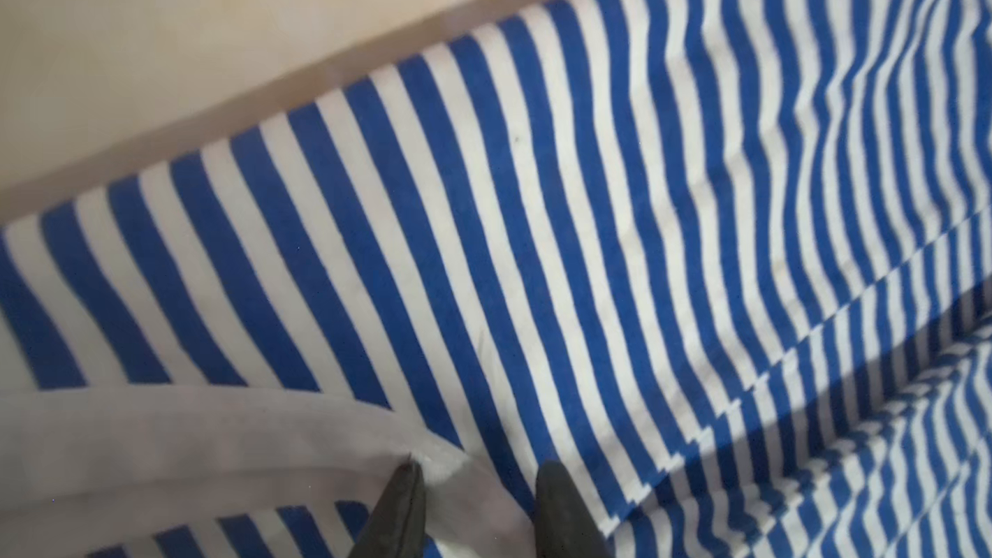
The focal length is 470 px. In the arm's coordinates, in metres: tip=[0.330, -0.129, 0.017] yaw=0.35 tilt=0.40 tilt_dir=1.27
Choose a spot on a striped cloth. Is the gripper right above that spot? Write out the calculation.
Striped cloth: pixel (717, 237)
Spot straight below the gripper: (463, 495)
Gap right in the picture ~ 0.059 m
Gap up in the picture ~ 0.049 m
Picture right, in the arm's axes = (cos(yaw), sin(yaw)) = (cos(0.35), sin(0.35)) = (0.939, 0.343)
Picture up, in the arm's axes = (-sin(yaw), cos(yaw)) = (-0.343, 0.939)
Move = gap right * picture right + gap up * picture up = 0.059 * (0.939, 0.343) + 0.049 * (-0.343, 0.939) = (0.039, 0.066) m
Goal = tip + move = (0.330, -0.129) + (0.039, 0.066) = (0.369, -0.063) m
Length of the move = sqrt(0.039**2 + 0.066**2) = 0.077 m
Lined up (within 0.02 m)? 0.077 >= 0.02, so no
